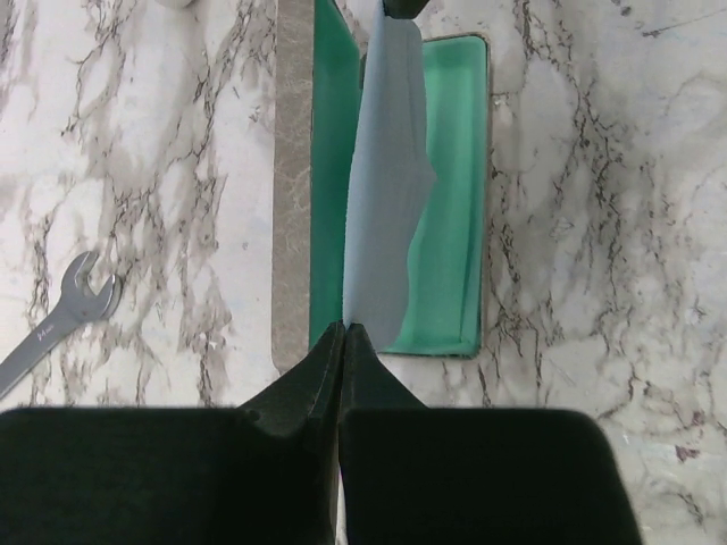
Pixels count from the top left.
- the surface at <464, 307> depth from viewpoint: 8.8 inches.
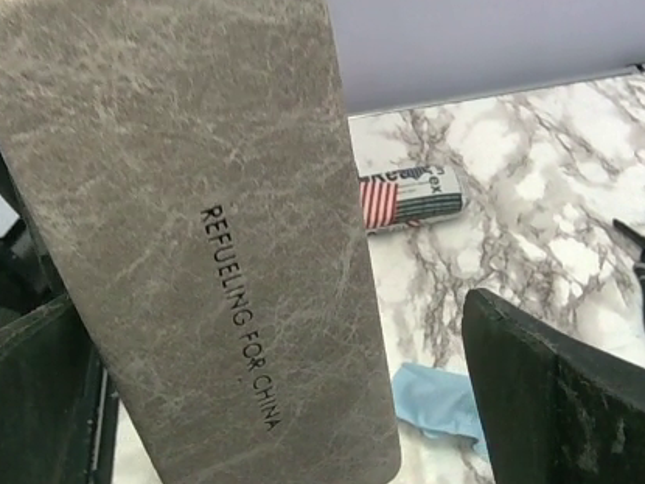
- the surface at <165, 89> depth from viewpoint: 4.5 inches.
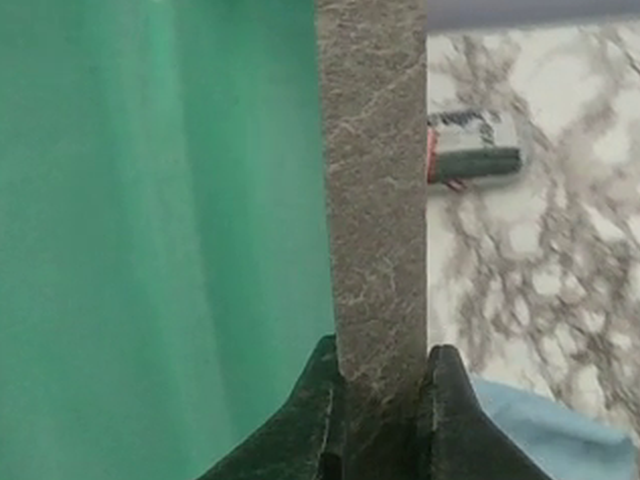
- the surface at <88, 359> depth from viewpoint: 7.4 inches.
